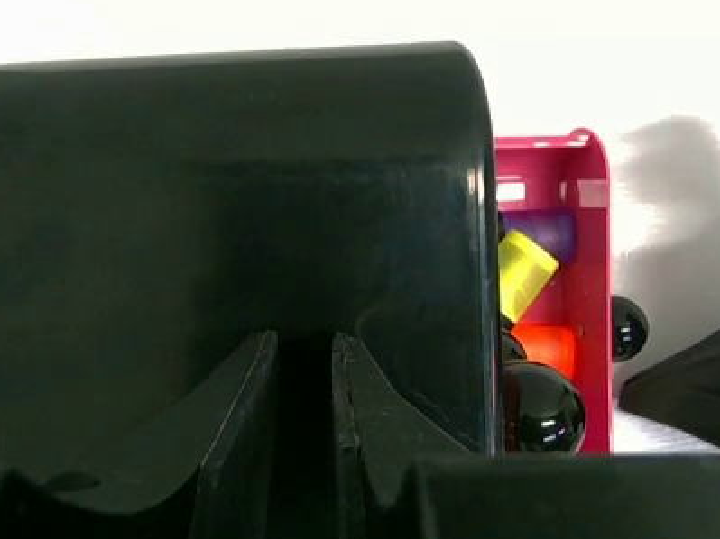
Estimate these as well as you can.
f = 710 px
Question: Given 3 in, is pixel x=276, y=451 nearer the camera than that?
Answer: no

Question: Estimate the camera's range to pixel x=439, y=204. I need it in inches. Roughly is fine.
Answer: 6 in

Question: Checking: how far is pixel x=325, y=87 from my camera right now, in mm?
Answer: 150 mm

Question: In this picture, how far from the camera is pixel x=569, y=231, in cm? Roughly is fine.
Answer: 31 cm

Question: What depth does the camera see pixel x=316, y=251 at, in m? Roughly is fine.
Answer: 0.15 m

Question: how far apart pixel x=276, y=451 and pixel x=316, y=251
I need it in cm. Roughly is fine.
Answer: 4 cm

